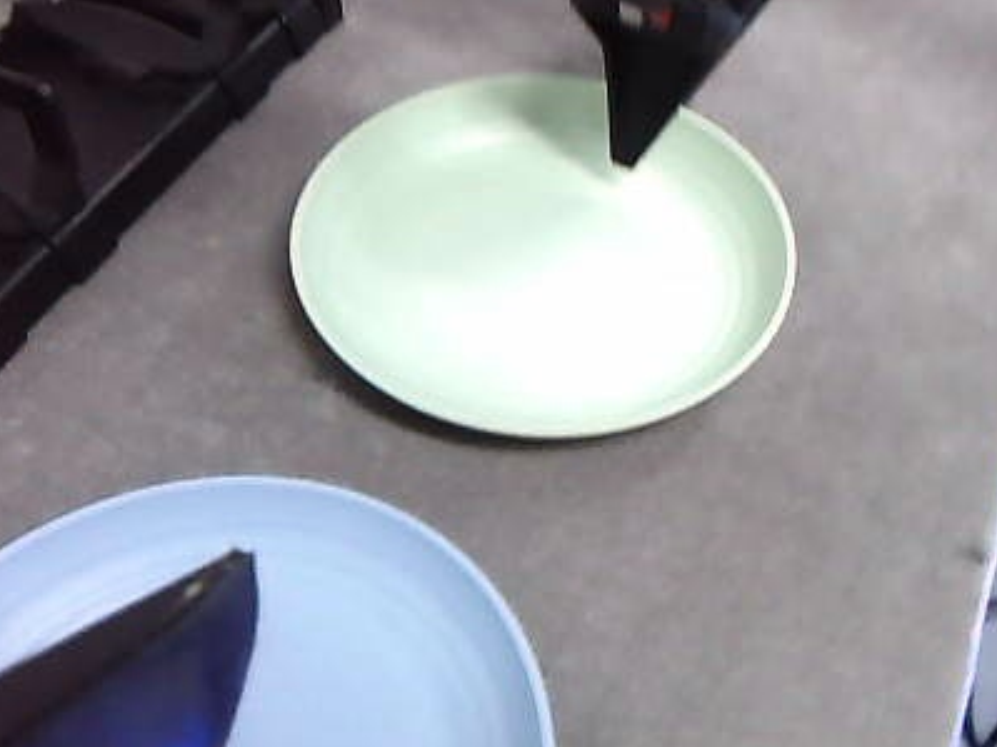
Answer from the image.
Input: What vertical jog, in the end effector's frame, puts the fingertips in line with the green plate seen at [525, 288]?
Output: down 0.066 m
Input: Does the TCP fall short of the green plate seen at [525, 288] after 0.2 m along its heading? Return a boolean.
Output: true
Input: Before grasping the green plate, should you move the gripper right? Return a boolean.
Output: false
